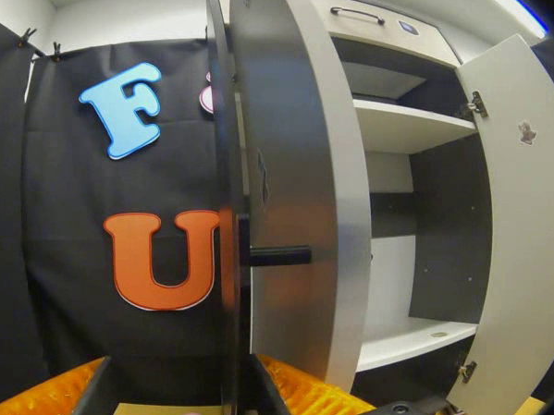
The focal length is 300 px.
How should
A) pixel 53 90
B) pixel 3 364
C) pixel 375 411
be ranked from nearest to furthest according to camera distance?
1. pixel 375 411
2. pixel 3 364
3. pixel 53 90

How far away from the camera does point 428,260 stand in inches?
22.90

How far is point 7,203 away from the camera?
52.1 cm

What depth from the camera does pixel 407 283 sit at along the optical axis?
2.014 ft

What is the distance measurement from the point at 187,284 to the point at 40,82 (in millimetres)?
816

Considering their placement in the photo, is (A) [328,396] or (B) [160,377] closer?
(A) [328,396]

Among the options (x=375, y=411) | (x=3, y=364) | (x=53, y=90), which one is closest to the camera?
(x=375, y=411)

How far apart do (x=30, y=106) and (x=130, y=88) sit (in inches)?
12.33

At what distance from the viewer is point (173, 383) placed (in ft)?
2.099

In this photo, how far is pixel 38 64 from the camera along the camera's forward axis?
598 millimetres

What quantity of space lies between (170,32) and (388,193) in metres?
0.890

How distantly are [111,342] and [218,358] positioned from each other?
294 mm

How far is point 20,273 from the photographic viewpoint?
21.40 inches

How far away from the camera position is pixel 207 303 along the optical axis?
691mm

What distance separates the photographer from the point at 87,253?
1.999 feet

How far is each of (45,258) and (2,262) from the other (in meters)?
0.124

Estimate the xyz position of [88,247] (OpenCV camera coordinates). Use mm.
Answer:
(-458, 108, 612)

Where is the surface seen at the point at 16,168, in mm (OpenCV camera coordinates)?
(-675, -143, 557)

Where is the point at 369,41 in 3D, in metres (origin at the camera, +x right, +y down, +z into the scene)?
(0.175, -0.302, 0.398)

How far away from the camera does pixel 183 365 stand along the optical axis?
0.654m

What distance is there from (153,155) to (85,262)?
0.356 meters

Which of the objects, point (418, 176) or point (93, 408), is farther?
point (418, 176)
